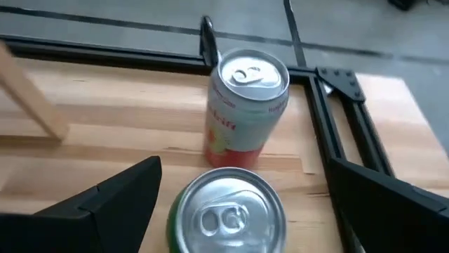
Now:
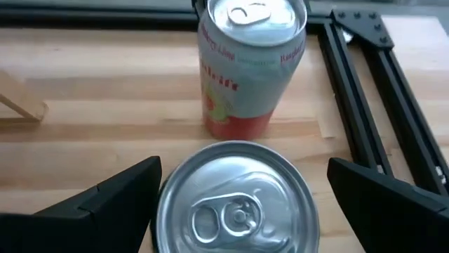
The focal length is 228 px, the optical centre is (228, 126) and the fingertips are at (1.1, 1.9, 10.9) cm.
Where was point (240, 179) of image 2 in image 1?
[234, 194]
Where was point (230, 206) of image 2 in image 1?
[227, 212]
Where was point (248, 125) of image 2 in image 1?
[242, 157]
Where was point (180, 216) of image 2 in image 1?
[192, 217]
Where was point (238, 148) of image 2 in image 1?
[234, 172]
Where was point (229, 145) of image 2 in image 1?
[228, 170]
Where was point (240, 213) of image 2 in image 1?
[233, 218]
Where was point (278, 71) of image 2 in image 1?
[267, 118]
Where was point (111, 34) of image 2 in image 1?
[130, 72]
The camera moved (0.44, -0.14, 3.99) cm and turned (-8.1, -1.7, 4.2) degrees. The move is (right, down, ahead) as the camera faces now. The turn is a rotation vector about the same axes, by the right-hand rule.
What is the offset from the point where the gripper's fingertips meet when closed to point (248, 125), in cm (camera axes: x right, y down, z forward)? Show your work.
In image 1: (242, 157)
Lens distortion: small
Without the rotation = (242, 157) rotated by (8.1, 1.7, -4.2) degrees = (250, 123)
Shift in x = 250 - 248 = 2 px, too small to triangulate
Estimated depth ≈ 18.2 cm
Right of the camera = (x - centre x) × depth / focal length = (248 - 228) × 18.2 / 228 = 1.6 cm
Down from the camera = (y - centre y) × depth / focal length = (125 - 126) × 18.2 / 228 = -0.1 cm
From the fingertips = (right, down, depth) - fingertips = (1.6, -0.1, 18.2) - (1.1, 1.9, 10.9) = (0.5, -2.0, 7.3) cm
Is that point where the fingertips would close? no
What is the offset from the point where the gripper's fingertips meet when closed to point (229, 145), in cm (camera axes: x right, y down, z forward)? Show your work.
In image 1: (228, 170)
Lens distortion: small
Without the rotation = (228, 170) rotated by (8.1, 1.7, -4.2) degrees = (237, 137)
Shift in x = 237 - 229 = 8 px, too small to triangulate
Estimated depth ≈ 11.7 cm
Right of the camera = (x - centre x) × depth / focal length = (229 - 228) × 11.7 / 228 = 0.1 cm
Down from the camera = (y - centre y) × depth / focal length = (145 - 126) × 11.7 / 228 = 1.0 cm
From the fingertips = (right, down, depth) - fingertips = (0.1, 1.0, 11.7) - (1.1, 1.9, 10.9) = (-1.0, -0.9, 0.8) cm
Is that point where the fingertips would close? maybe
